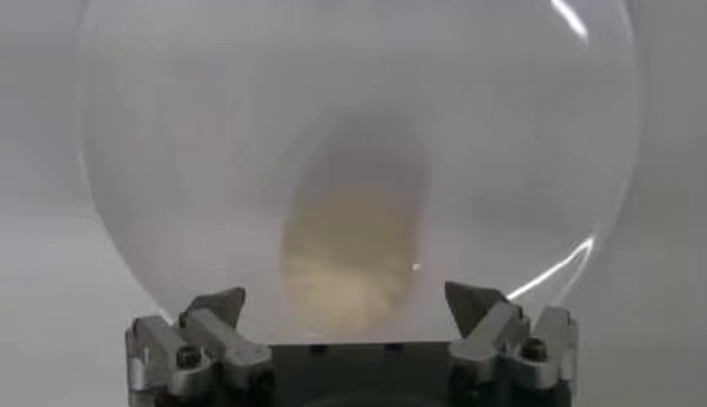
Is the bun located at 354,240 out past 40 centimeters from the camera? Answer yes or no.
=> no
